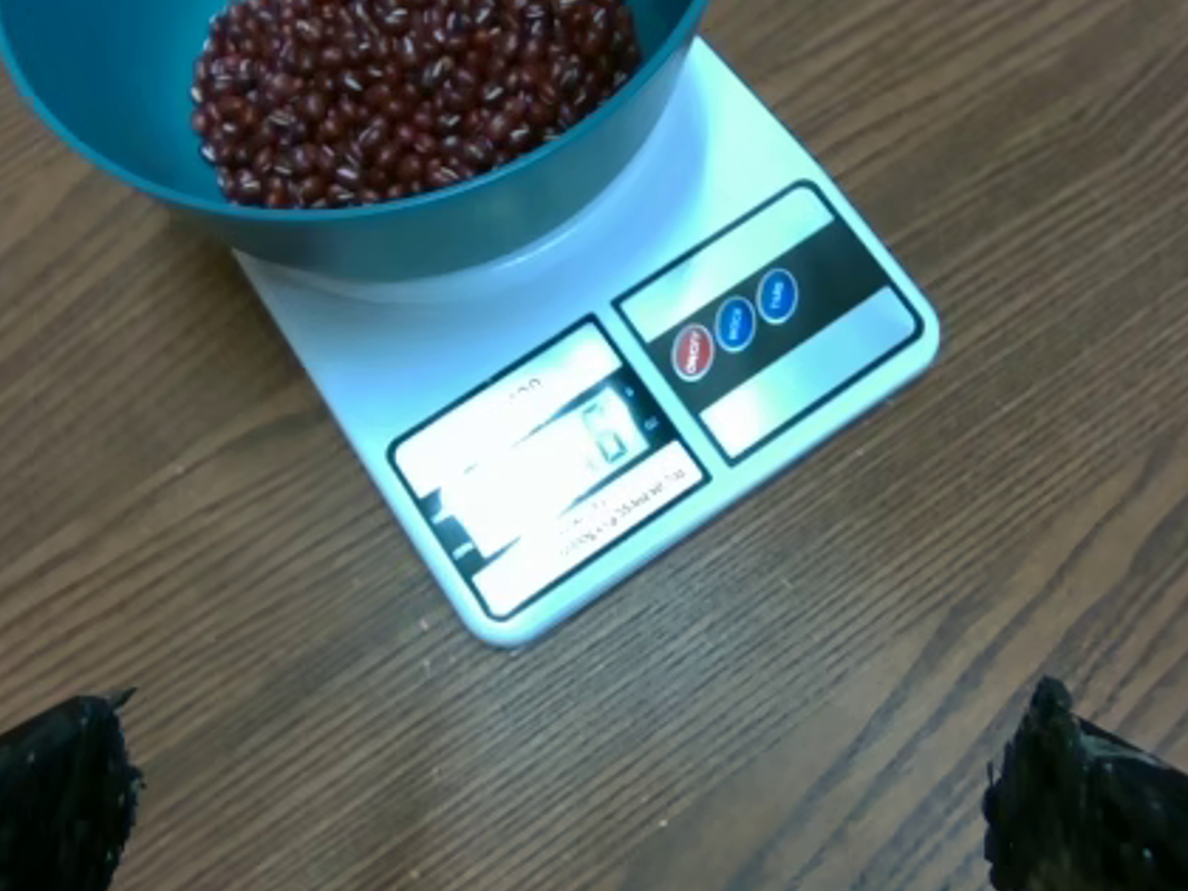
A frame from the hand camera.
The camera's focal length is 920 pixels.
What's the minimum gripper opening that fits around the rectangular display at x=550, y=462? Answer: 6.7 cm.
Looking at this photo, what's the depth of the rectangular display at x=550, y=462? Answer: 24.4 cm.
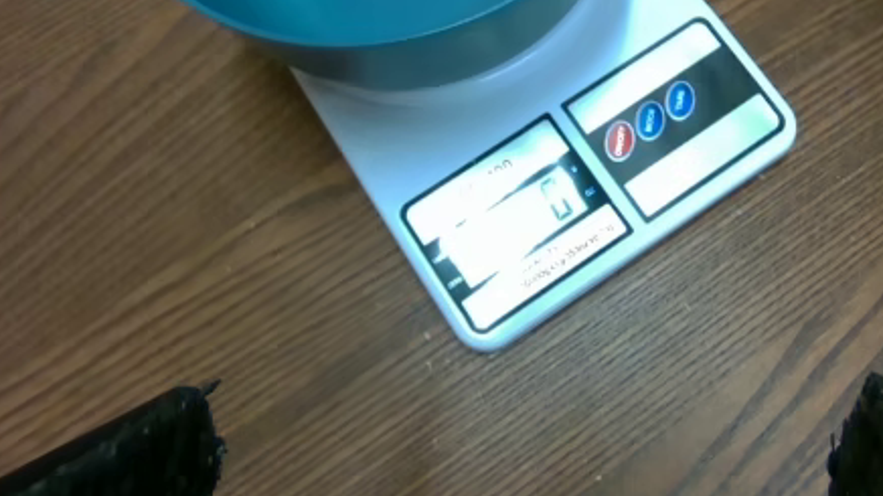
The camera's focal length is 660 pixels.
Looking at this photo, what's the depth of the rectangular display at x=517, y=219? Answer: 24.3 cm.
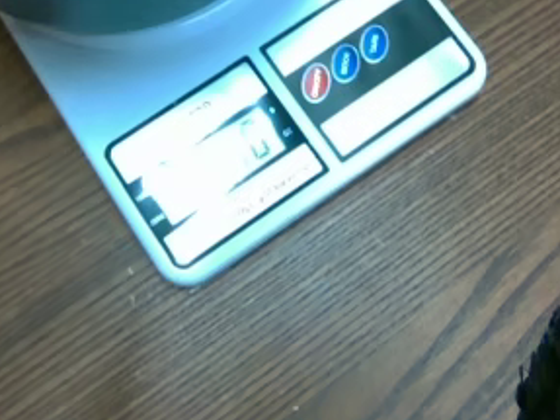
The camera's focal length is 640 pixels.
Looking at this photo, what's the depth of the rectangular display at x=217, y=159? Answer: 24.4 cm.
